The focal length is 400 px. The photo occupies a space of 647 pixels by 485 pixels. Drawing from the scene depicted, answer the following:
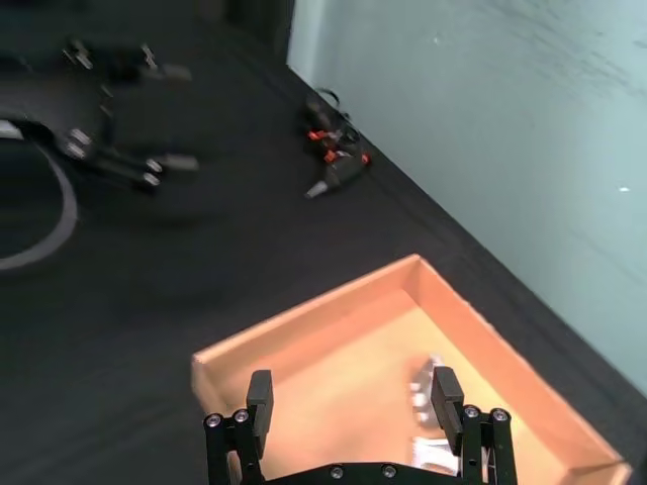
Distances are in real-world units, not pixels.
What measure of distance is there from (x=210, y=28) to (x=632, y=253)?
718mm

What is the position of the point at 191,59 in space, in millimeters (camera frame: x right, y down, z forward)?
(-183, -257, 551)

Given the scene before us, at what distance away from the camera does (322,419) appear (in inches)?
10.24

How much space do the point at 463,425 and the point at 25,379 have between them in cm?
24.3

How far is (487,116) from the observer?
66.6 cm

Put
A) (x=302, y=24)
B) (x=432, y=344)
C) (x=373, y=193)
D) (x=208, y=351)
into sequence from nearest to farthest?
(x=208, y=351), (x=432, y=344), (x=373, y=193), (x=302, y=24)

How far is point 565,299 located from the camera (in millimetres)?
648

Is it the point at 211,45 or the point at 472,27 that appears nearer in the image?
the point at 211,45

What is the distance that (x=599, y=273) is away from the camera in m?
0.593

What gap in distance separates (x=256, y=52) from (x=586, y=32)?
0.468 meters

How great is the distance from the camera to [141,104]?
0.447 metres

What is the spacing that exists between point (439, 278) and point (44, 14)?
2.017 feet

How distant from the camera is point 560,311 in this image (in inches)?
26.00

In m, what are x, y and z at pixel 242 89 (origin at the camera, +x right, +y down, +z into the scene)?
(-0.108, -0.207, 0.532)

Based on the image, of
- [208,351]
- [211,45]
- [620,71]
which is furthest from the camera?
[211,45]

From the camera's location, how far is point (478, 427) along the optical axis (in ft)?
0.430

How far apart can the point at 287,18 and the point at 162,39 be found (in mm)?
362

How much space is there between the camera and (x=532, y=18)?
57.5cm

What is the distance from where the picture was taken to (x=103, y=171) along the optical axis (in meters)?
0.233

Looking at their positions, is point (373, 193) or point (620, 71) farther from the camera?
point (620, 71)

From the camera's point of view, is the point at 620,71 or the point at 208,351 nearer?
the point at 208,351

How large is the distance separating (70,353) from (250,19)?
758 mm

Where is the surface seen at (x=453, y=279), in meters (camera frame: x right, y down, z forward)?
(0.127, 0.035, 0.388)
